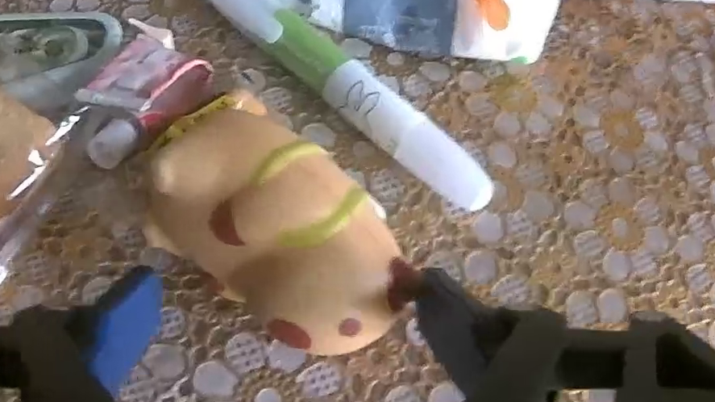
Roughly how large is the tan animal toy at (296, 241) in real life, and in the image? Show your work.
Physical size ≈ 7.4 cm
Opposite edges: (162, 140), (394, 315)
Size in pixels = √((394 − 162)² + (315 − 140)²) = 291 px
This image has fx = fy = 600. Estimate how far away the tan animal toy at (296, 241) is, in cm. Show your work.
Depth = focal length × physical size / size in pixels = 600 × 7.4 / 291 = 15.3 cm
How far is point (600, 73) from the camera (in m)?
0.23
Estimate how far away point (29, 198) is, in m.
0.18
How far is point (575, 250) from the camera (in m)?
0.19
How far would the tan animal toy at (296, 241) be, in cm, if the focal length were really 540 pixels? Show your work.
Depth = focal length × physical size / size in pixels = 540 × 7.4 / 291 = 13.7 cm
